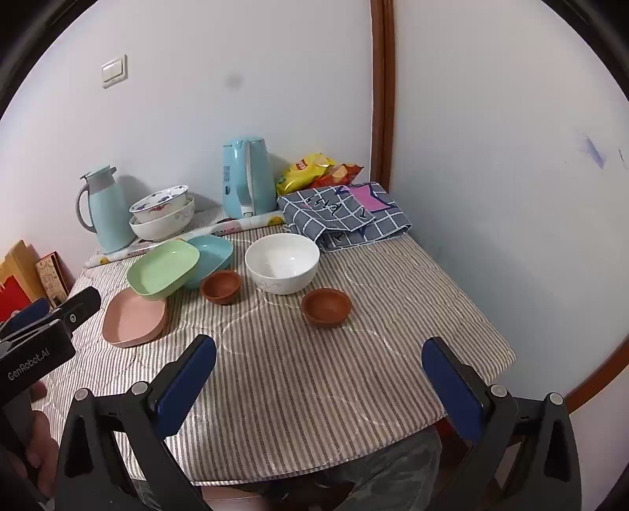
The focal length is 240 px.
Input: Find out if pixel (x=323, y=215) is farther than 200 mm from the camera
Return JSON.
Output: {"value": true}
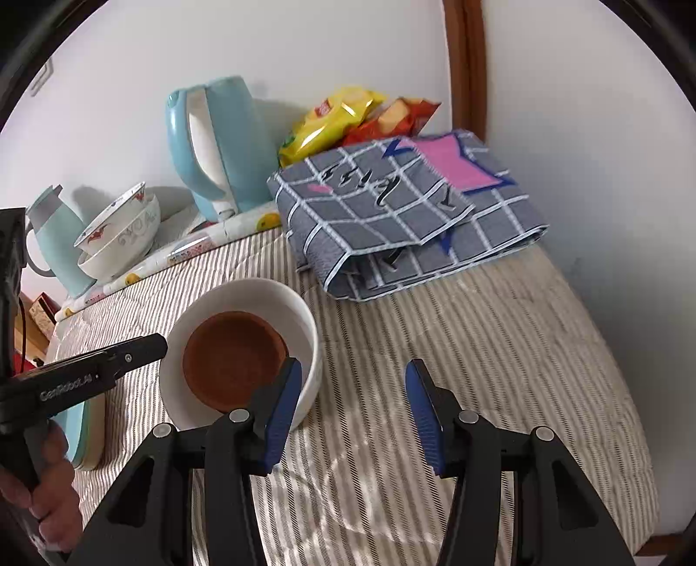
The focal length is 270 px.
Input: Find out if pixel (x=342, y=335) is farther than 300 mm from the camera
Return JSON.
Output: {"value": false}
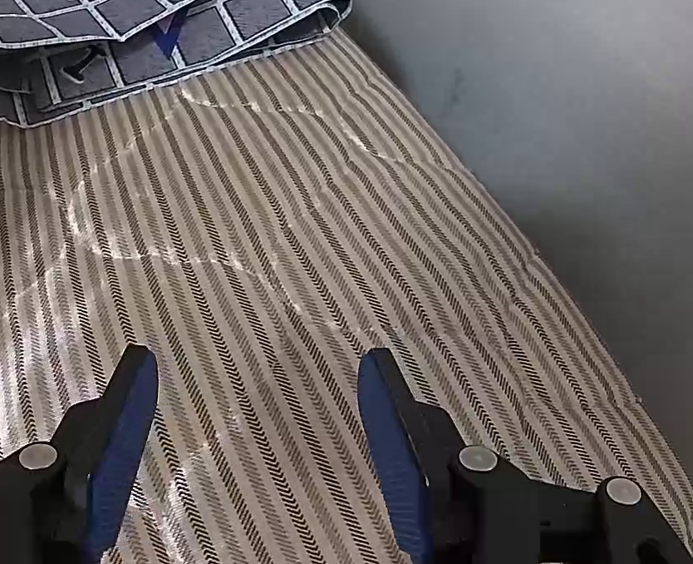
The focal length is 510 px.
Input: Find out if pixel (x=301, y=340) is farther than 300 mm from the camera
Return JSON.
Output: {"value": false}
